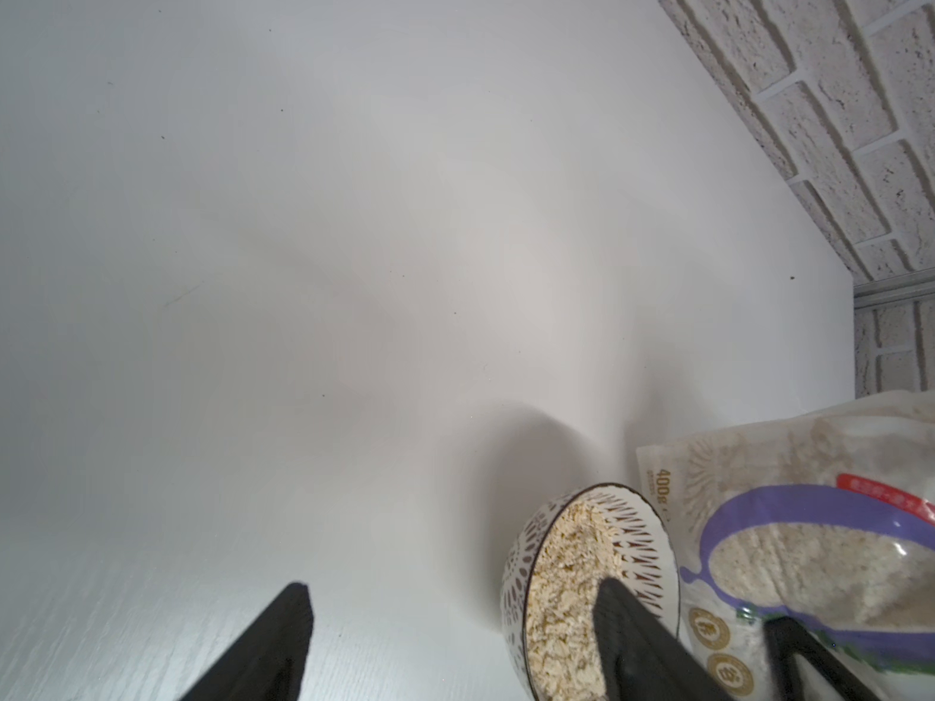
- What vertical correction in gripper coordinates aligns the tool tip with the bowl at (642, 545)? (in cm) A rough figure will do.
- down by 10 cm
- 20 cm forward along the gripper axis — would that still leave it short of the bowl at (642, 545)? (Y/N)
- N
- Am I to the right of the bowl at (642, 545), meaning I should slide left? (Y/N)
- N
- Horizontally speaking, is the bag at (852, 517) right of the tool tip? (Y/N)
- Y
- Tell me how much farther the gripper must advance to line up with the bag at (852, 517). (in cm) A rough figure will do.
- 8 cm
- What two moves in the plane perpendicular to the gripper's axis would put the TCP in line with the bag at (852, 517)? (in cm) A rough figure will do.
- right by 20 cm and down by 7 cm
